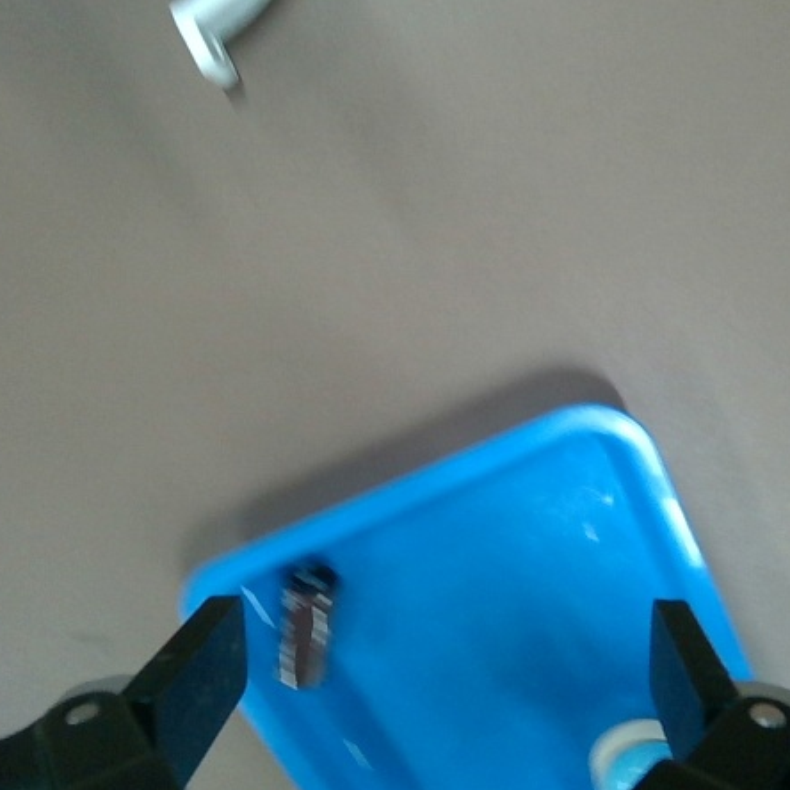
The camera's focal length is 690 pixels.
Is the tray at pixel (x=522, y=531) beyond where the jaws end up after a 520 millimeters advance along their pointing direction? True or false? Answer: False
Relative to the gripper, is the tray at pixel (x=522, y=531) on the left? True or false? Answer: False
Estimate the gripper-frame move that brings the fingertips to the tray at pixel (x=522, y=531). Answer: 27 millimeters right, 42 millimeters down and 213 millimeters forward
